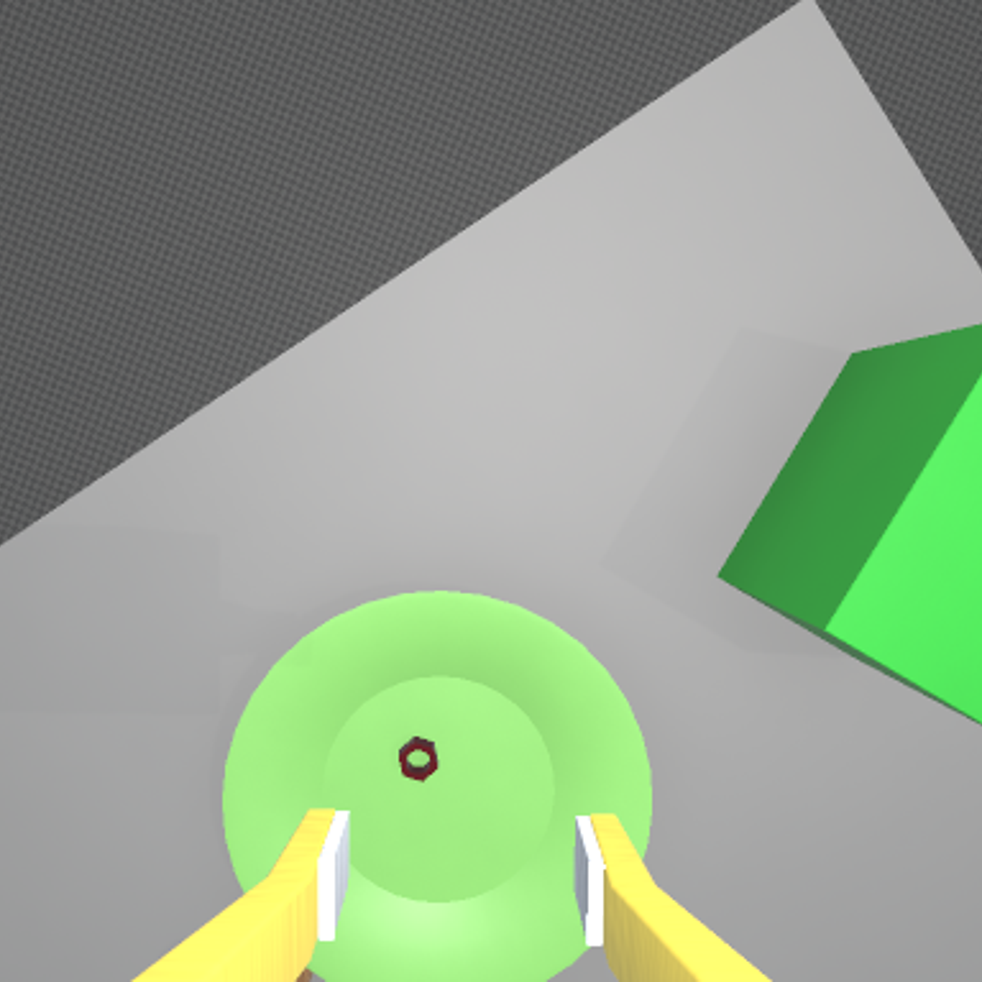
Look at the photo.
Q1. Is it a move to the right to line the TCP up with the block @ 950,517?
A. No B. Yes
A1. B. Yes

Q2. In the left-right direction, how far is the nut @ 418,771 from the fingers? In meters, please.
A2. Left 0.017 meters

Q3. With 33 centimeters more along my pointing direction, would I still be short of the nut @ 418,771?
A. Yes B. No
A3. B. No

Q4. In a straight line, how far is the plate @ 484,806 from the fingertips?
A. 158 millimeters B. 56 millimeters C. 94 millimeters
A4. A. 158 millimeters

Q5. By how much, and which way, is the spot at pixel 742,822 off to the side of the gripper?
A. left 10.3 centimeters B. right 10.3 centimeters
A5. B. right 10.3 centimeters

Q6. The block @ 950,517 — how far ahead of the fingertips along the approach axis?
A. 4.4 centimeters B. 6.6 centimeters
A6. B. 6.6 centimeters

